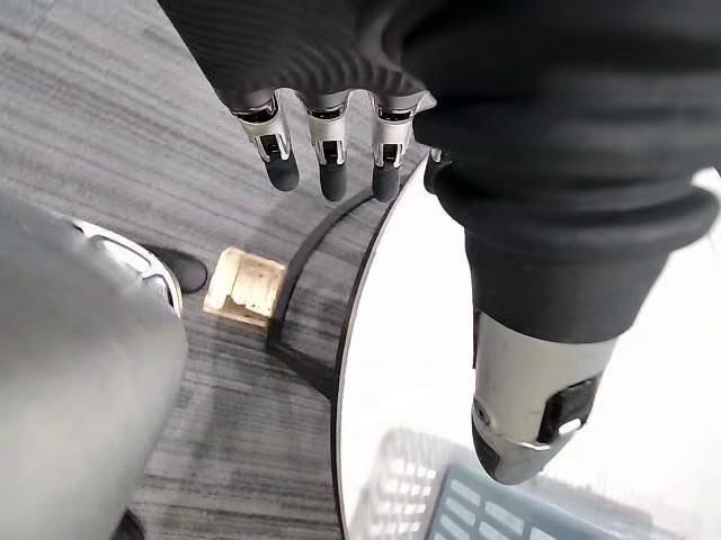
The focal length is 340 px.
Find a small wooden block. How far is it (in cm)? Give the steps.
Position in the image: (246, 280)
Edge pixels: (233, 320), (255, 256)
Apparent size = sqrt((255 - 233)**2 + (320 - 256)**2) = 68 px
Physical size ~ 11.4 cm
Distance = focal length * physical size / apparent size = 340 * 11.4 / 68 = 57.0 cm
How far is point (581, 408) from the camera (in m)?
0.077
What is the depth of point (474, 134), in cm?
5.4
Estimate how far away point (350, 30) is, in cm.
6.6
